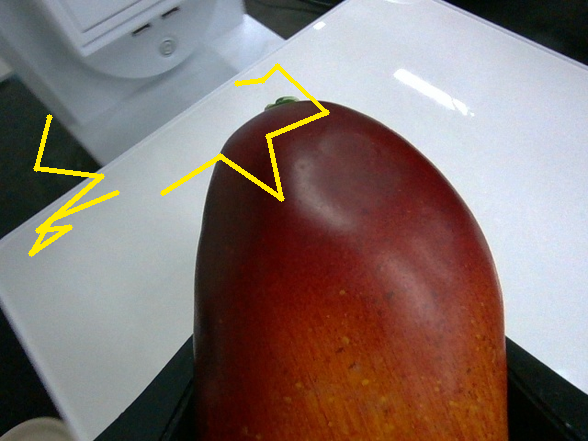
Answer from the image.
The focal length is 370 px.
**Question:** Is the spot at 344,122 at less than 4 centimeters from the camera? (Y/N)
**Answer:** N

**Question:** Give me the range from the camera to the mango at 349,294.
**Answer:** It's 6.1 centimeters away.

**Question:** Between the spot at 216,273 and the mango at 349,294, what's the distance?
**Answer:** 2.6 centimeters

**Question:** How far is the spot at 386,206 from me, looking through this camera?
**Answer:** Estimated at 6.7 centimeters.

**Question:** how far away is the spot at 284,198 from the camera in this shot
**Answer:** That's 6.7 centimeters.

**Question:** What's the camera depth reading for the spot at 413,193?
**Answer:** Somewhere near 7.0 centimeters.

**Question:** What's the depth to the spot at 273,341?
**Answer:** It's roughly 6.0 centimeters from the lens.

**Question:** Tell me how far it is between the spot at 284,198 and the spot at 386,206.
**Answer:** The distance is about 1.9 centimeters.

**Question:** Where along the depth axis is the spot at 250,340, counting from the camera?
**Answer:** Looks like 6.1 centimeters.

